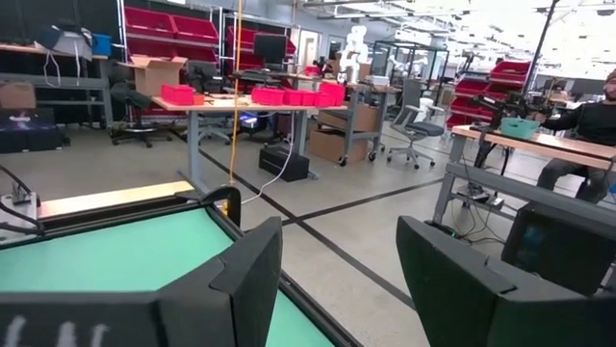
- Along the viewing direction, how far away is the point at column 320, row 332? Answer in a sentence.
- The point at column 320, row 332 is at a depth of 0.40 metres.
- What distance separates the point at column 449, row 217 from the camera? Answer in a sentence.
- The photo places the point at column 449, row 217 at a depth of 2.68 metres.
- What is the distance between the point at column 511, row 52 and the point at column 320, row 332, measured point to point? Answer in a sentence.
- Measured in 3D, the distance from the point at column 511, row 52 to the point at column 320, row 332 is 5.21 metres.
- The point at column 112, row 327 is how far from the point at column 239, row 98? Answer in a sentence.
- The point at column 112, row 327 lies at a distance from the point at column 239, row 98 of about 2.72 metres.
